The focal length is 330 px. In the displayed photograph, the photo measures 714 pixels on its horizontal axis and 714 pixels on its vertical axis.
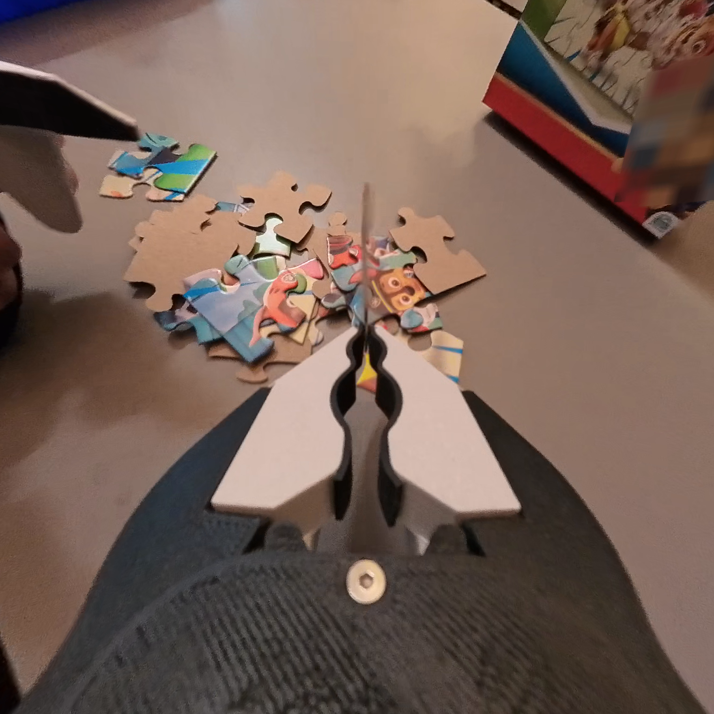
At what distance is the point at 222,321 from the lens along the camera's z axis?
0.192 meters

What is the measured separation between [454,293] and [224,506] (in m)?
0.188

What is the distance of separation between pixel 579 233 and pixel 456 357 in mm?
144

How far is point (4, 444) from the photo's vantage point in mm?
174

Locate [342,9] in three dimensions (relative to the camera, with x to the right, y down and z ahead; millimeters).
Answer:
(-14, -361, 338)

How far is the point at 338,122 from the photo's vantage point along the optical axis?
10.75 inches

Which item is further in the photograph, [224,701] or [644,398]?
[644,398]

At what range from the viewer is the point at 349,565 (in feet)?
0.171

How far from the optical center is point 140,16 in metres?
0.320

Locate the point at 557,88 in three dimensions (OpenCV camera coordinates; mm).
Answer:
(145, -193, 229)

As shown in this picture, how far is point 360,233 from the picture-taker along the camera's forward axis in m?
0.230

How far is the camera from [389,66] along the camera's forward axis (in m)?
0.304

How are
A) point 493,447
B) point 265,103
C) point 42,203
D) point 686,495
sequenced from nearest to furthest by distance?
1. point 493,447
2. point 42,203
3. point 686,495
4. point 265,103

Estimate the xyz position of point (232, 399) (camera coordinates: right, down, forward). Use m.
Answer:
(-0.069, 0.024, 0.185)

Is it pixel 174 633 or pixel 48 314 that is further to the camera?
pixel 48 314

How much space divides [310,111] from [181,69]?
4.89 inches

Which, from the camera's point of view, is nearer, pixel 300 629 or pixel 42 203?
pixel 300 629

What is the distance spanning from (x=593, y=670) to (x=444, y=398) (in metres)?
0.058

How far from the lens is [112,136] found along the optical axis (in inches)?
4.58

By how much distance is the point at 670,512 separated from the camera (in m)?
0.166

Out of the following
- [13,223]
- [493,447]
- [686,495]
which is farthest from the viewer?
[13,223]

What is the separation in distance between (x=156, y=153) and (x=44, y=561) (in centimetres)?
26.5

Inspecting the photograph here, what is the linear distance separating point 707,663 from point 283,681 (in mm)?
219
